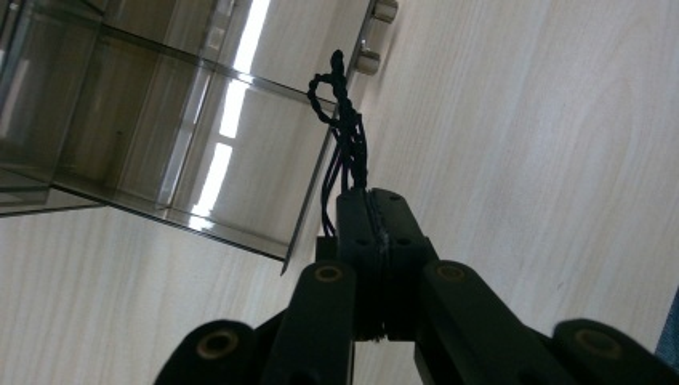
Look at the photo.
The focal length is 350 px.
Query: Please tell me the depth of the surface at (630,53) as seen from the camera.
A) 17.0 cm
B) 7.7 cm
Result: A
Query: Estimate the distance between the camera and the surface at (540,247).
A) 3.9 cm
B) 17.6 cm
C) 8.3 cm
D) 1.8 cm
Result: B
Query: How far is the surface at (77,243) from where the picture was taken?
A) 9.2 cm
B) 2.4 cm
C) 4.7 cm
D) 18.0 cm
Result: D
